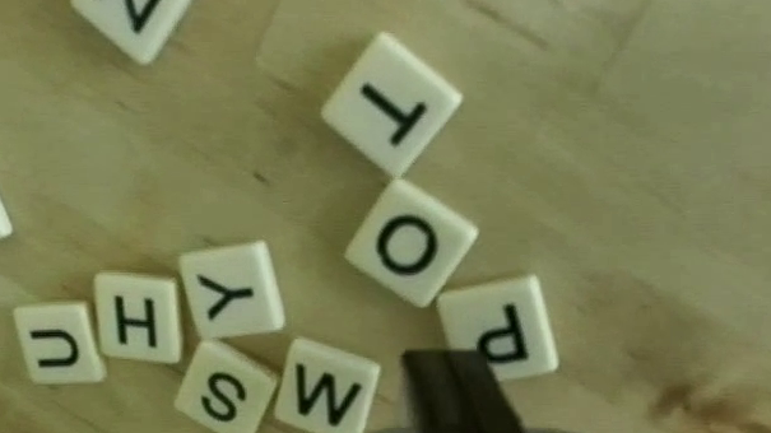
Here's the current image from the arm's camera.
* **object width the partly hidden tile near <492, 313> (mm):** 19
